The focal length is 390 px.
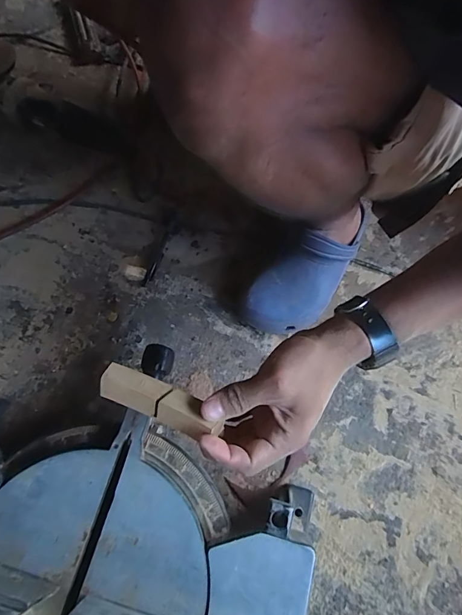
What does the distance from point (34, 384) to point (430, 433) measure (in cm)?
55.0

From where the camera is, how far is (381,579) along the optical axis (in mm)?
460

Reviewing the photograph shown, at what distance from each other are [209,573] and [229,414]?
20.6 cm

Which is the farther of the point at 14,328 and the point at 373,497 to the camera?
the point at 14,328

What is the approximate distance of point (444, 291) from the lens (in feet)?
1.010

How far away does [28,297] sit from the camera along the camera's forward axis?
605 millimetres

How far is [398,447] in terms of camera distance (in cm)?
51.6

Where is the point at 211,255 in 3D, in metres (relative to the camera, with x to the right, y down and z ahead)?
(-0.031, -0.083, 0.630)

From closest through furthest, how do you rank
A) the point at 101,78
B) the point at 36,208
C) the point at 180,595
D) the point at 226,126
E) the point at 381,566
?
the point at 226,126
the point at 180,595
the point at 381,566
the point at 36,208
the point at 101,78

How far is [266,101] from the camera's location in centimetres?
20.4

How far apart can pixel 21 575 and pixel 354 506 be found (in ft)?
1.230

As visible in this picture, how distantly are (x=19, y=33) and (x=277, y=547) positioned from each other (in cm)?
103.3

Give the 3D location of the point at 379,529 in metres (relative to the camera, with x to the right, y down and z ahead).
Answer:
(0.183, 0.273, 0.480)

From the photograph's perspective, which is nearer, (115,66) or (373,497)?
(373,497)

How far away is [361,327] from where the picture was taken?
0.317m

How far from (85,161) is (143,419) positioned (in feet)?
1.606

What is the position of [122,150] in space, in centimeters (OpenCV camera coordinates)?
(-19.4, -28.0, 70.2)

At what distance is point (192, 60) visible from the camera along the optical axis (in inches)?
7.55

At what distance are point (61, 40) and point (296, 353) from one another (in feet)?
2.874

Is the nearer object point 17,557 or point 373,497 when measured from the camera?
point 17,557

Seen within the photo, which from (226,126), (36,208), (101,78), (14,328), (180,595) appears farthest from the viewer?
(101,78)

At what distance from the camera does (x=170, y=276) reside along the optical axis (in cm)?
61.8

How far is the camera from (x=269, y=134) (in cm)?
22.1
